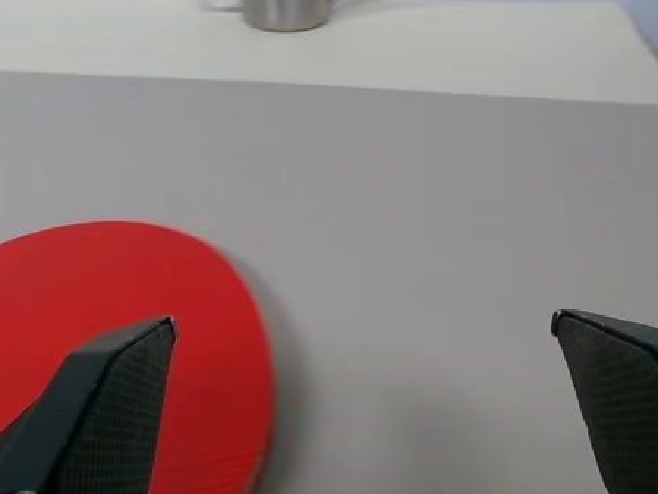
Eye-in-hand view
> Which sits closer to the camera, pixel (63, 285) or pixel (117, 436), in this frame?
pixel (117, 436)
> Need depth of pixel (178, 277) from the camera. Use mm.
259
> I need the actual distance from pixel (30, 276) to pixel (117, 436), not the on-screen one. Use mm.
221
> Does pixel (202, 283) or pixel (639, 474) sit farther from the camera?
pixel (202, 283)
> I need the actual distance from pixel (202, 283) to pixel (131, 484), not the on-screen one. Use mm.
181
> Would you say pixel (30, 276) lies more than 100 millimeters from where the camera is? Return a boolean.
true
> How far is pixel (131, 484) from me, looking through this camera, in mm?
77
